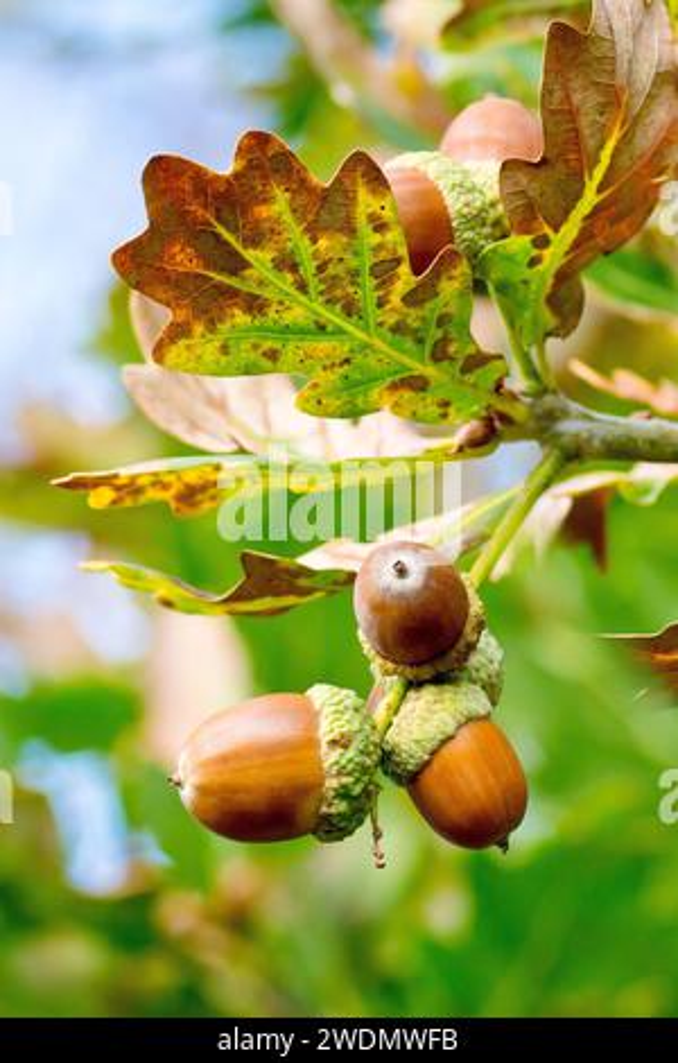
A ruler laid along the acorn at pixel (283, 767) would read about 1 inch.
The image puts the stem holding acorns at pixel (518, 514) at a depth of 15 inches.
